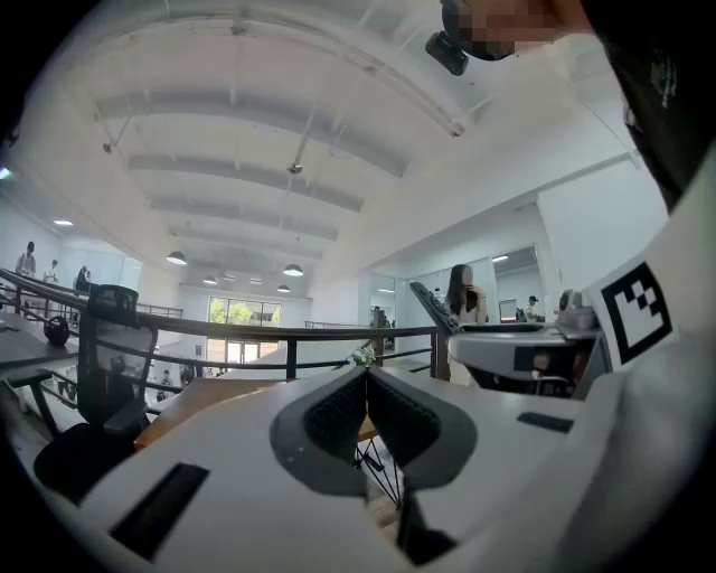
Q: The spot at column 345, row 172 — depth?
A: The depth is 290.6 cm.
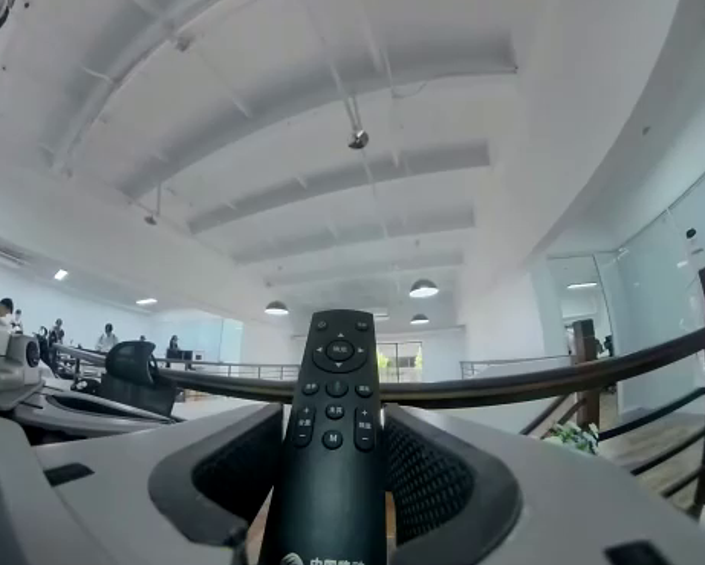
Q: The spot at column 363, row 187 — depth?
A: The depth is 360.8 cm.
